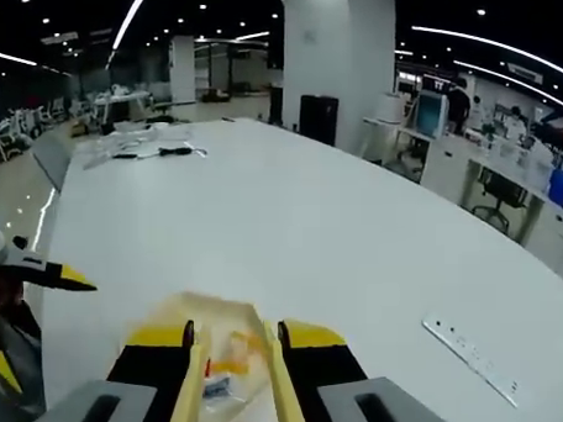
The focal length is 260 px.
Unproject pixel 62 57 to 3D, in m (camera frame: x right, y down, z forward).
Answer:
(-5.071, -3.800, 3.754)

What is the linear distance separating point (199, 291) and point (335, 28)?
285.1 centimetres

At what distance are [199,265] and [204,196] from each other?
11.35 inches

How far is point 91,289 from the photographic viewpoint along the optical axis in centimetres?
24.7

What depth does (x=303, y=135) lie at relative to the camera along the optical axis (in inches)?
108.68

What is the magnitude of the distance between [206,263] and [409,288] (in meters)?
0.405

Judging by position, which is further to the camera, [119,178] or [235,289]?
[119,178]

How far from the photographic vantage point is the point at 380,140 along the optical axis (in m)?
2.966

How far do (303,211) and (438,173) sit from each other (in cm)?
185.2

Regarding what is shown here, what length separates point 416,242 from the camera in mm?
603

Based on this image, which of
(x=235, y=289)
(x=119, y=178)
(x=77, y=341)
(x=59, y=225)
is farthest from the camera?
(x=119, y=178)

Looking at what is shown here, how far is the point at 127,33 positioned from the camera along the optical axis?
14.536 ft

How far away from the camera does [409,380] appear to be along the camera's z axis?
0.953ft

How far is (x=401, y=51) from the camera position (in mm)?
5164

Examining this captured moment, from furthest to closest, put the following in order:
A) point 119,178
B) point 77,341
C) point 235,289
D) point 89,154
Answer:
point 89,154
point 119,178
point 235,289
point 77,341

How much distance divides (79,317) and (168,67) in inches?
259.37

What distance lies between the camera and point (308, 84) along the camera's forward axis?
279.7cm

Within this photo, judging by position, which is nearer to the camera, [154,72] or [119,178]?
[119,178]

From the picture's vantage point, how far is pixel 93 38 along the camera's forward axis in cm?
400.2

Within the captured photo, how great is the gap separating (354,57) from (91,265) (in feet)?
9.362

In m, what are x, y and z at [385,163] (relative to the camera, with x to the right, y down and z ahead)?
(1.282, -0.561, 2.961)

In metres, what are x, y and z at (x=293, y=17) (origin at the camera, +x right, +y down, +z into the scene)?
(0.250, -2.350, 2.561)
